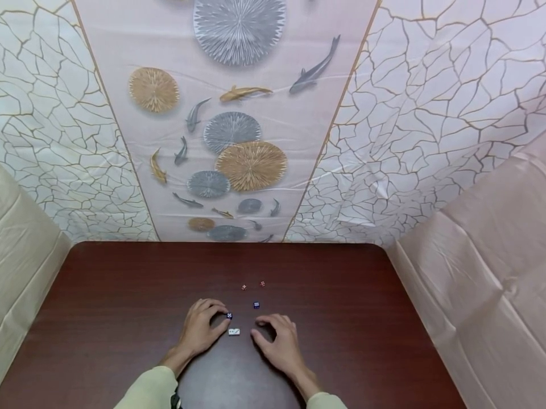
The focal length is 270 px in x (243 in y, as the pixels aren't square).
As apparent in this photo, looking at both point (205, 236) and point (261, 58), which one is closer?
point (261, 58)

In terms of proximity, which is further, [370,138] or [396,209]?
[396,209]

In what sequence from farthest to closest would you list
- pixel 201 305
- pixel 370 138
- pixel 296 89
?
pixel 201 305 → pixel 370 138 → pixel 296 89

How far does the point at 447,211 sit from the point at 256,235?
48.1 cm

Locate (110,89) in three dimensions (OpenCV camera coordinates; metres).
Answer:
(-0.264, -0.210, 0.417)

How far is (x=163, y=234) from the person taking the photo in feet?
2.653

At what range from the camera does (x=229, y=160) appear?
0.562 m

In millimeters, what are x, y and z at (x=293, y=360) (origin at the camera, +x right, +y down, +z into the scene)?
(43, 363, 588)

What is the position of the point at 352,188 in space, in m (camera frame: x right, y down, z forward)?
(0.185, -0.040, 0.677)

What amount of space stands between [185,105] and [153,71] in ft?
0.240

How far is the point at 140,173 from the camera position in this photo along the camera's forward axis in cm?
58.1

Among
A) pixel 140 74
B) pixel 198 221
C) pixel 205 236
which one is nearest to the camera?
pixel 140 74

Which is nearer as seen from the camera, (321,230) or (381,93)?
(381,93)

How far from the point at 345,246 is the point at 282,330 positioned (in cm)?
41.0

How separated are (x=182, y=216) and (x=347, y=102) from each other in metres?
0.491

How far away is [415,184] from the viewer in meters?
0.625

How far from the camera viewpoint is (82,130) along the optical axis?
0.478 m

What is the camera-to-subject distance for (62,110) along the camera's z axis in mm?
441

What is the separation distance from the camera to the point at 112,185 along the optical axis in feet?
1.975

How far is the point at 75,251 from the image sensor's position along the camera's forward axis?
807 mm

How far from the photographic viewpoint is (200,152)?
53.7 cm

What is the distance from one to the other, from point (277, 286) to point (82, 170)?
1.963 feet

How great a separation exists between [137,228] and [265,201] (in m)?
0.398
